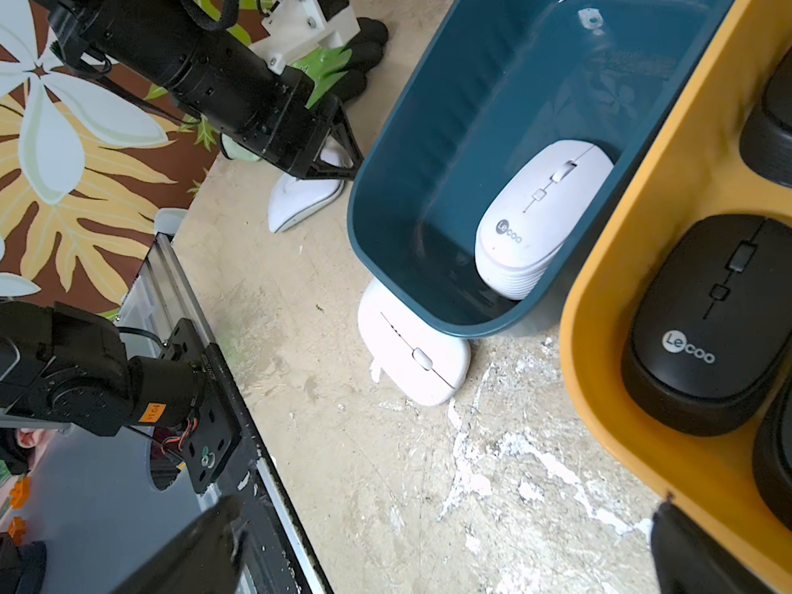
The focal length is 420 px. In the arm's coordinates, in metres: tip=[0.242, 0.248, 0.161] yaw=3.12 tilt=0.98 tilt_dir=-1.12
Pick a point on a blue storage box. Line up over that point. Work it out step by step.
Blue storage box: at (591, 4)
Going straight down, the gripper lands at: (607, 494)
Error right in the image ~ 0.032 m (measured in the arm's xy plane; from this camera angle, the point appears left of the landing spot)
Error up in the image ~ 0.288 m
Image right, in the arm's axes = (cos(yaw), sin(yaw)) = (cos(3.12), sin(3.12)) = (-1.000, 0.022)
Image up, in the arm's axes = (-sin(yaw), cos(yaw)) = (-0.022, -1.000)
Move = error right * image right + error up * image up = 0.032 * (-1.000, 0.022) + 0.288 * (-0.022, -1.000) = (-0.038, -0.287) m
Target = tip + move = (0.242, 0.248) + (-0.038, -0.287) = (0.204, -0.039) m
Length of the move = sqrt((-0.038)**2 + (-0.287)**2) = 0.290 m
Lined up before moving (within 0.02 m)? 0.290 >= 0.02, so no
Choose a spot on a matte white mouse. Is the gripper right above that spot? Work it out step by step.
Matte white mouse: at (421, 357)
Going straight down, the gripper lands at: (607, 494)
Error right in the image ~ -0.100 m
Error up in the image ~ 0.074 m
Image right, in the arm's axes = (cos(yaw), sin(yaw)) = (cos(3.12), sin(3.12)) = (-1.000, 0.022)
Image up, in the arm's axes = (-sin(yaw), cos(yaw)) = (-0.022, -1.000)
Move = error right * image right + error up * image up = -0.100 * (-1.000, 0.022) + 0.074 * (-0.022, -1.000) = (0.098, -0.076) m
Target = tip + move = (0.242, 0.248) + (0.098, -0.076) = (0.340, 0.172) m
Length of the move = sqrt(0.098**2 + (-0.076)**2) = 0.124 m
Lined up (within 0.02 m)? 0.124 >= 0.02, so no
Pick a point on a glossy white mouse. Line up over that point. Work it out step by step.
Glossy white mouse: at (300, 196)
Going straight down, the gripper lands at: (607, 494)
Error right in the image ~ -0.247 m
Error up in the image ~ 0.238 m
Image right, in the arm's axes = (cos(yaw), sin(yaw)) = (cos(3.12), sin(3.12)) = (-1.000, 0.022)
Image up, in the arm's axes = (-sin(yaw), cos(yaw)) = (-0.022, -1.000)
Move = error right * image right + error up * image up = -0.247 * (-1.000, 0.022) + 0.238 * (-0.022, -1.000) = (0.242, -0.243) m
Target = tip + move = (0.242, 0.248) + (0.242, -0.243) = (0.484, 0.005) m
Length of the move = sqrt(0.242**2 + (-0.243)**2) = 0.343 m
Lined up before moving (within 0.02 m)? 0.343 >= 0.02, so no
